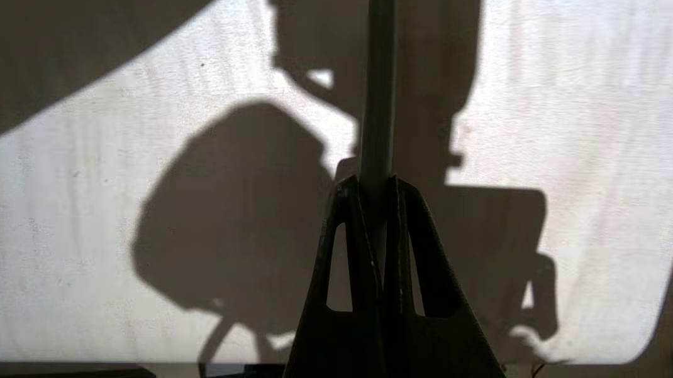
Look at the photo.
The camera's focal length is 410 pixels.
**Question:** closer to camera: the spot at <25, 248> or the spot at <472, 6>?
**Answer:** spot at <472, 6>

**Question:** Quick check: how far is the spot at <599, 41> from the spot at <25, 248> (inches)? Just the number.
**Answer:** 8.2

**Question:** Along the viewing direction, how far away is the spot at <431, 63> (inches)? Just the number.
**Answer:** 4.8

